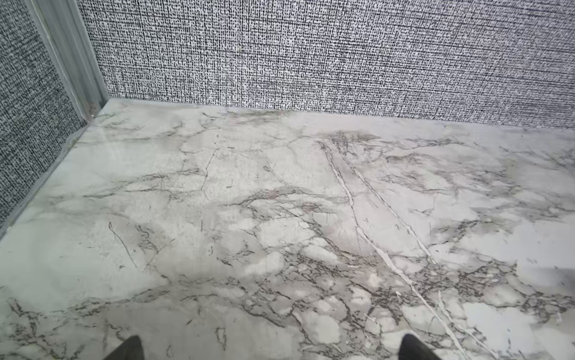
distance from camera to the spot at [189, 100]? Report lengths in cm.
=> Approximately 43.5 cm.
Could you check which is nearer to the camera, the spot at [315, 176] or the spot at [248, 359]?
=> The spot at [248, 359], by the look of it.
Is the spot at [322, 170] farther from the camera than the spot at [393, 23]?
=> No.
